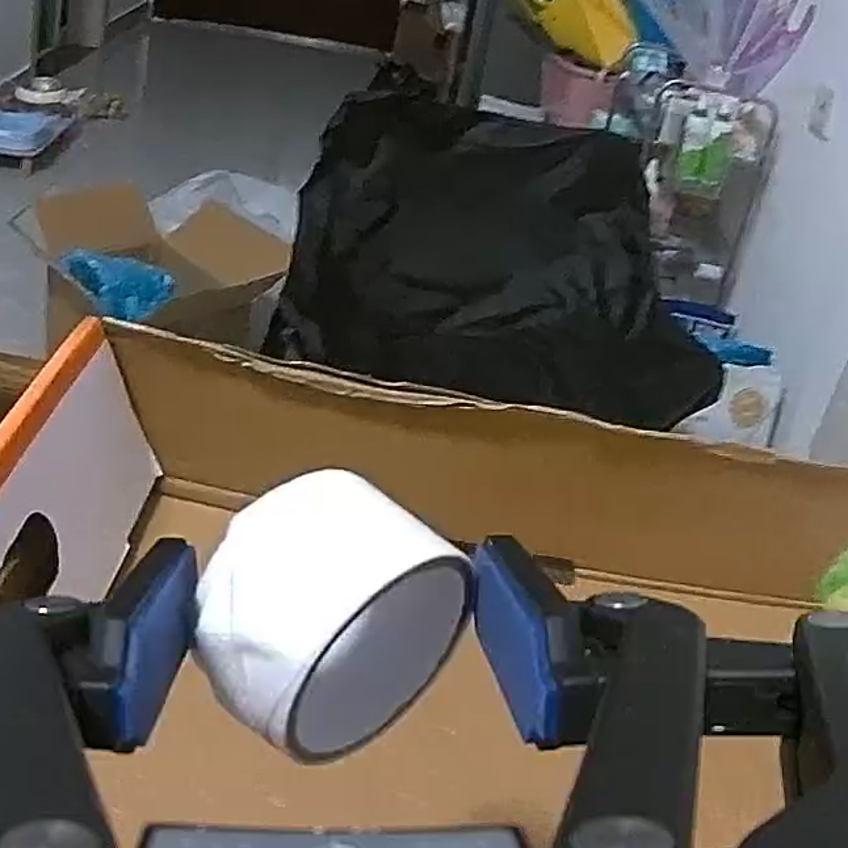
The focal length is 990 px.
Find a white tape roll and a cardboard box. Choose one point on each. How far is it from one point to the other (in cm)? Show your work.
White tape roll: pixel (332, 601), depth ≈ 13.2 cm
Cardboard box: pixel (143, 436), depth ≈ 35.5 cm
Difference across the image ≈ 7.1 cm
Depth difference = 35.5 - 13.2 = 22.3 cm
Straight-line distance = √(difference across the image² + depth difference²) = √(7.1² + 22.3²) = 23.4 cm
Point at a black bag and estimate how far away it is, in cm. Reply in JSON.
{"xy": [464, 252], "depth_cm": 136.0}
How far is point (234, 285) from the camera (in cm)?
163.9
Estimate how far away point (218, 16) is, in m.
4.448
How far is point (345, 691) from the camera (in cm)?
13.6
